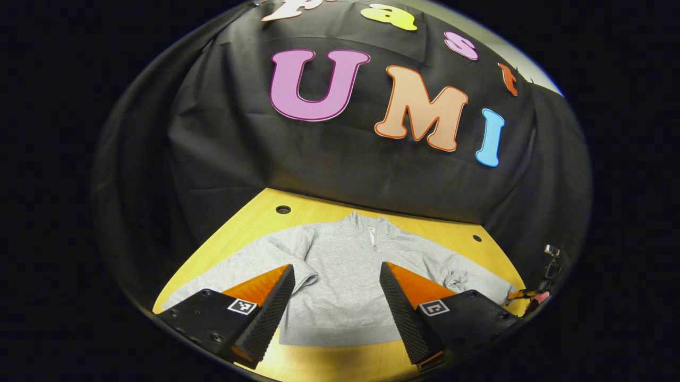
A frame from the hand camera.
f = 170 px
Operator: Looking at this photo, is the surface at (415, 114) or the surface at (467, 288) farther from where the picture was taken?
Robot: surface at (415, 114)
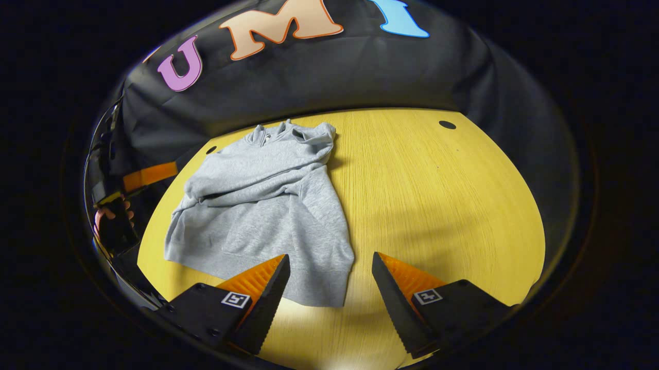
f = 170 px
Operator: Looking at this photo, is the surface at (455, 242) or the surface at (358, 121) farther from where the picture was taken?
Robot: surface at (358, 121)
